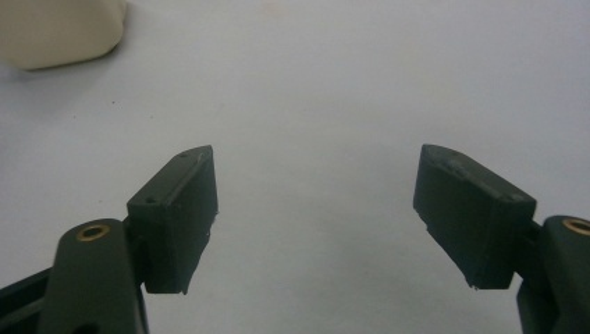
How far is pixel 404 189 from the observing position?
149 millimetres

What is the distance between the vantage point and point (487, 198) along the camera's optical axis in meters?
0.07

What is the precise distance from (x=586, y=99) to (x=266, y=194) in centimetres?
18.7

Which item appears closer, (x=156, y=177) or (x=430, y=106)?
(x=156, y=177)

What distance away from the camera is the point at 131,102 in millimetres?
188

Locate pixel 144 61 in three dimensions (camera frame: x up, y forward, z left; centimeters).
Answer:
(7.2, 20.5, 10.3)

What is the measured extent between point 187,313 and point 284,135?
99 millimetres

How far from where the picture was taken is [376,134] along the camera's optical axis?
0.17 meters

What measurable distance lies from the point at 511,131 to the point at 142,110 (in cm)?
21.2

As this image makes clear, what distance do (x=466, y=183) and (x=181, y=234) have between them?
0.242ft

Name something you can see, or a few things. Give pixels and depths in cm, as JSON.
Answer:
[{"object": "cup", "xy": [63, 27], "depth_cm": 17.8}]

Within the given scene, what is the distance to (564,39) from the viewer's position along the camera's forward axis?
19.4 cm

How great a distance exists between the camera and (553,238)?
62mm

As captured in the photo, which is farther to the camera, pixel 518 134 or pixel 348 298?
pixel 518 134

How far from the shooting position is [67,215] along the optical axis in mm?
152

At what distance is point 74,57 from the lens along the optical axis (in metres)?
0.20

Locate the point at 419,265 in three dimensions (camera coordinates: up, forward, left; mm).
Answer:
(-43, 132, -55)

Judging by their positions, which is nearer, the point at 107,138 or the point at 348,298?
the point at 348,298
